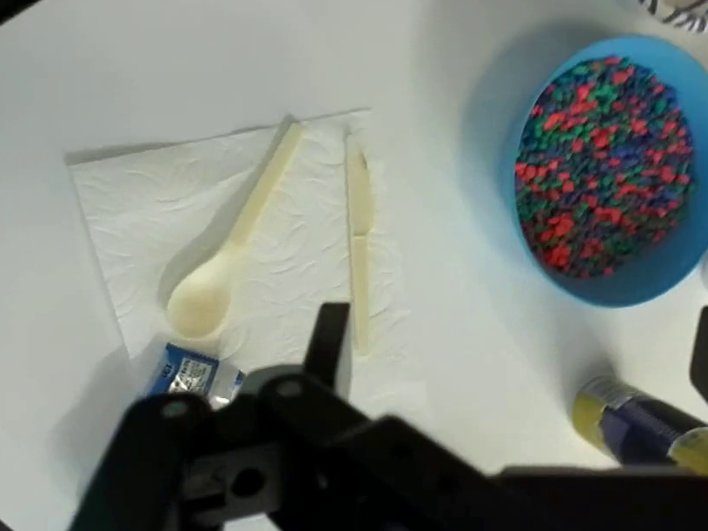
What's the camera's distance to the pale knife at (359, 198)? 41.5 centimeters.
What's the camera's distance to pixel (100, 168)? 37.0 centimeters.
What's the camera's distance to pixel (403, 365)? 44.4 centimeters.
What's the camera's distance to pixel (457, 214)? 43.7 centimeters.
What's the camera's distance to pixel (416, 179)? 42.5 centimeters.
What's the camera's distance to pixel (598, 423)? 45.6 centimeters.
